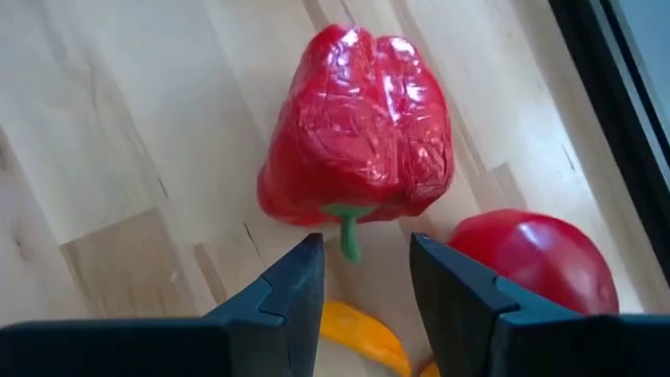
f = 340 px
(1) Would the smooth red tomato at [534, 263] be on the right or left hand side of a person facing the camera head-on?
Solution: Left.
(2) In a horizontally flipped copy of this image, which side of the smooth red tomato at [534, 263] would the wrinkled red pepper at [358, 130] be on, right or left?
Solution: Right.
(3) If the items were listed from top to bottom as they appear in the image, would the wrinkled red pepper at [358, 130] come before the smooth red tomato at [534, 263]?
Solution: Yes.
